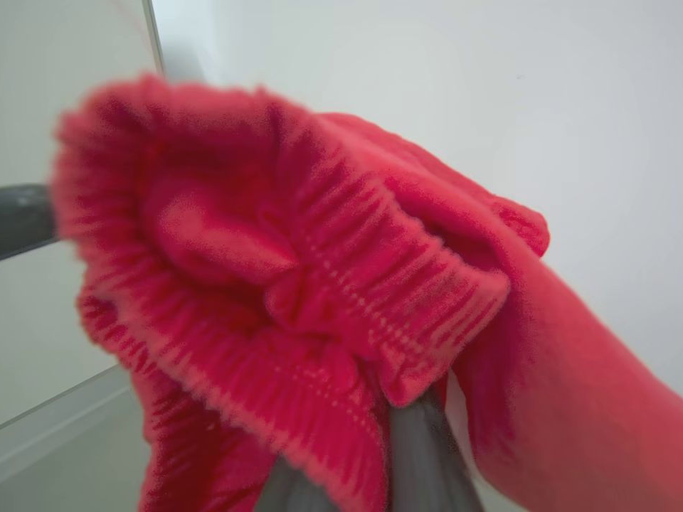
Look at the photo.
Estimate how far from the lens the spot at pixel (576, 191) is. No need to be exact.
Answer: 42 cm
farther from camera: the spot at pixel (643, 239) or the spot at pixel (442, 82)?
Answer: the spot at pixel (442, 82)
What's the distance from my viewpoint to the spot at pixel (644, 289)? No need to be exact.
Answer: 40 cm
How far off is the spot at pixel (625, 22) from whoever took this picture? No need to be exact.
Answer: 34 cm
In this picture, how far from the camera is the spot at pixel (600, 299)? No need to be exact.
Answer: 44 cm
